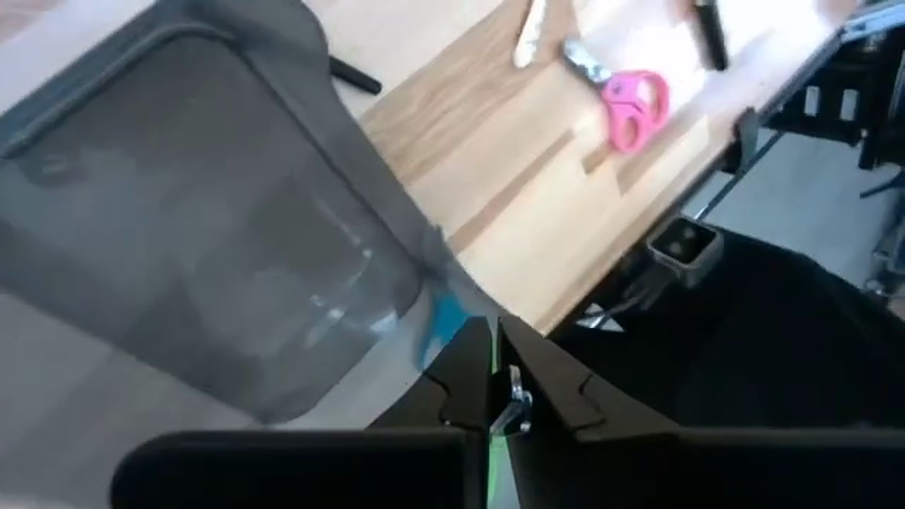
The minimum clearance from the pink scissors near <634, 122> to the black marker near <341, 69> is 12 cm.
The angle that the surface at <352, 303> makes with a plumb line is 90°.
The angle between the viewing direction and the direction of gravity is 43°.
